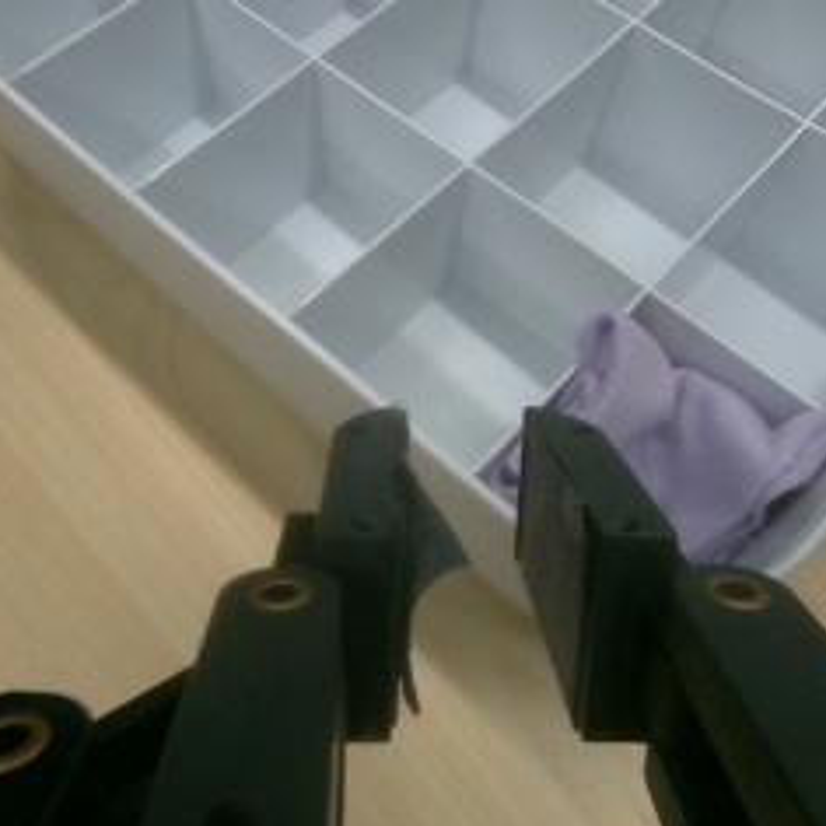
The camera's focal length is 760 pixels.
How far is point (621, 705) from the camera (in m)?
0.078
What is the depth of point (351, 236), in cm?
26.7
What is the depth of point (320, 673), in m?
0.059
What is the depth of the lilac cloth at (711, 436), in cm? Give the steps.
Actual size ≈ 6.3 cm
Endpoints: (600, 318), (778, 506)
Size in the image = √((778 - 600)² + (506 - 318)²) = 259 px
Distance from the camera = focal length · actual size / size in the image = 760 · 6.3 / 259 = 18.5 cm
